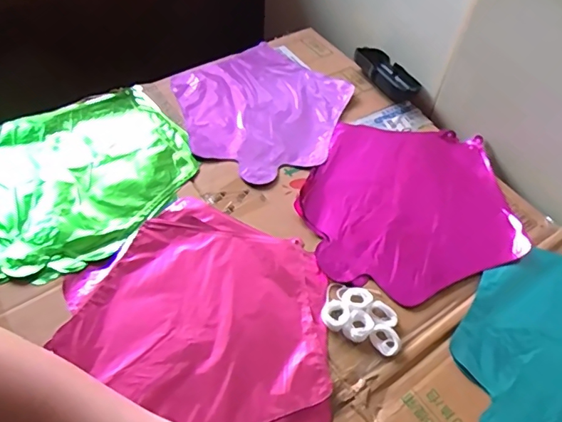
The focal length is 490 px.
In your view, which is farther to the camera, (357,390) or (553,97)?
(553,97)

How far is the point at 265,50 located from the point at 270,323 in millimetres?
466

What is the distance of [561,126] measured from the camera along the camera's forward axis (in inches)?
23.53

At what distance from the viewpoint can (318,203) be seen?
0.552m

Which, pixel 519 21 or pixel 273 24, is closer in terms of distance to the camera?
pixel 519 21

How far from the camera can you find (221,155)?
60.6 cm

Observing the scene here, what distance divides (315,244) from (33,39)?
783 millimetres

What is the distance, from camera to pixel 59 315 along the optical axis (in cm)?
45.4

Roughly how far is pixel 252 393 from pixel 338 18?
975 millimetres

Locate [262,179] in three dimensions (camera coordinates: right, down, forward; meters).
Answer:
(-0.022, -0.037, 0.579)

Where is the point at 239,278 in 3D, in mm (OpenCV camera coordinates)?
(-41, 67, 489)

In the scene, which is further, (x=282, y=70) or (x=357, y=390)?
(x=282, y=70)

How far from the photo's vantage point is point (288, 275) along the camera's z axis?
49.6 cm

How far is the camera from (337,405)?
0.427 meters

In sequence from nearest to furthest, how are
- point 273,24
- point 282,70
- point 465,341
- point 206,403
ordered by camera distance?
point 206,403
point 465,341
point 282,70
point 273,24

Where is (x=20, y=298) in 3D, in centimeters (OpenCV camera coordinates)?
(-25.1, 8.4, 46.7)

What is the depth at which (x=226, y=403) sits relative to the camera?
41.8 cm

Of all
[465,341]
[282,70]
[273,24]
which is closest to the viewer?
[465,341]

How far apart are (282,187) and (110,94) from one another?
276 mm

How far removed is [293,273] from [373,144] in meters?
0.225

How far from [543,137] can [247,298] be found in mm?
418

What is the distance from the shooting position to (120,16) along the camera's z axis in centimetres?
103.0

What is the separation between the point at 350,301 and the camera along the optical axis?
18.85 inches
